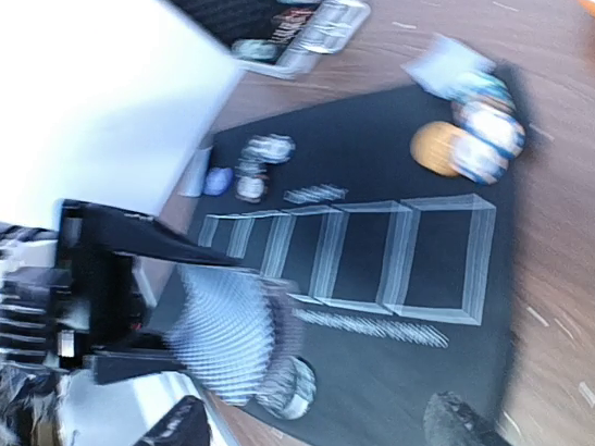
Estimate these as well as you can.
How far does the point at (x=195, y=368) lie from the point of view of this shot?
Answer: It's about 0.178 meters away.
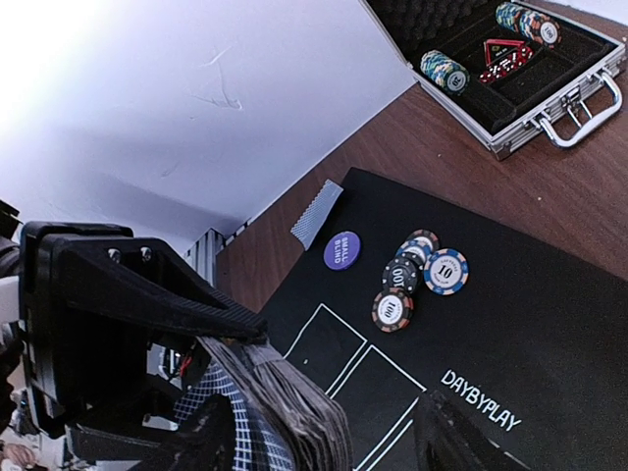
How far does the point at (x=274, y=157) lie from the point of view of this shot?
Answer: It's about 0.550 meters away.
